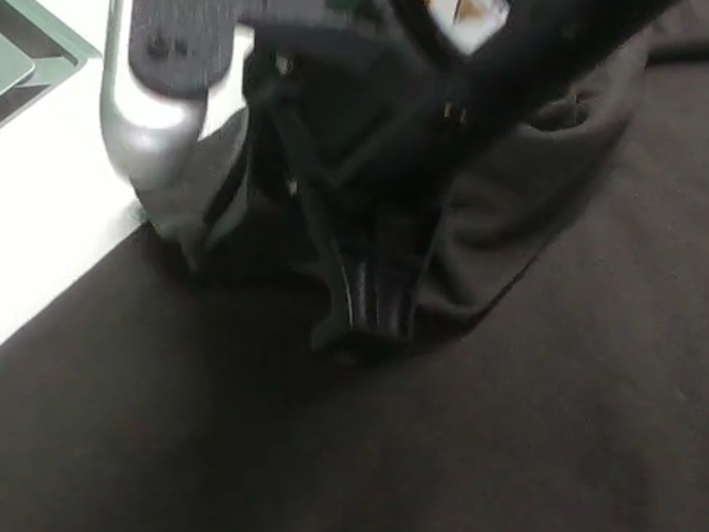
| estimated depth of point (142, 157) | 31.5 cm |
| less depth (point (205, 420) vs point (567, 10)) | point (567, 10) |
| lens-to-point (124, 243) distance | 49.2 cm |
